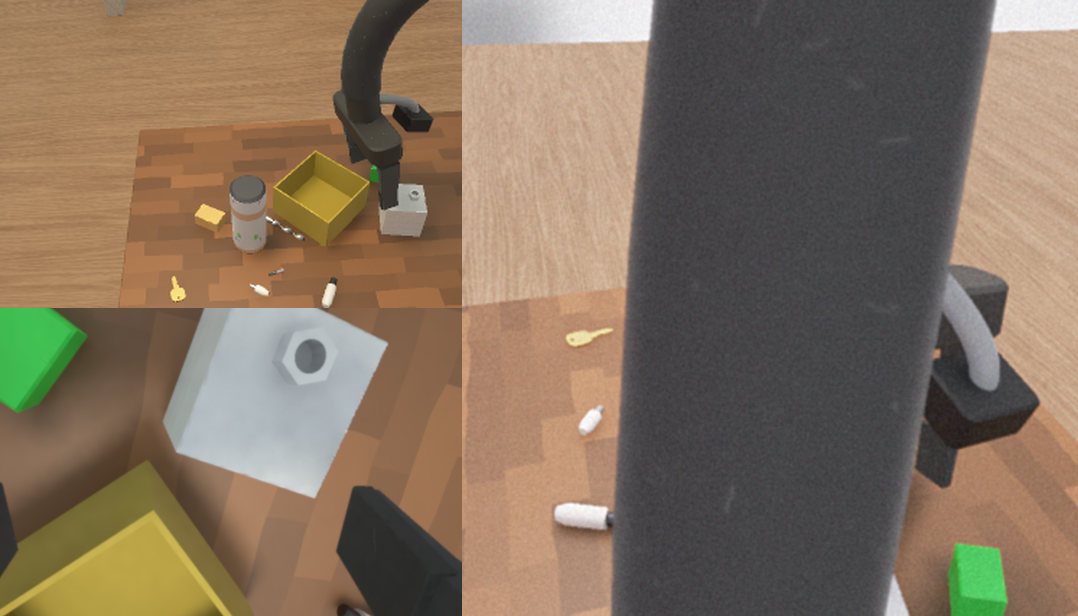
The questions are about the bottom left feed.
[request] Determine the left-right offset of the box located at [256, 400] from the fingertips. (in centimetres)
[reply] Estimate: 2.6 cm to the right.
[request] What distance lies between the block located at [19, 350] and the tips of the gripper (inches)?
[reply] 3.4 in, roughly.
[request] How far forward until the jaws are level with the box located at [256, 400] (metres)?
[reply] Approx. 0.019 m.
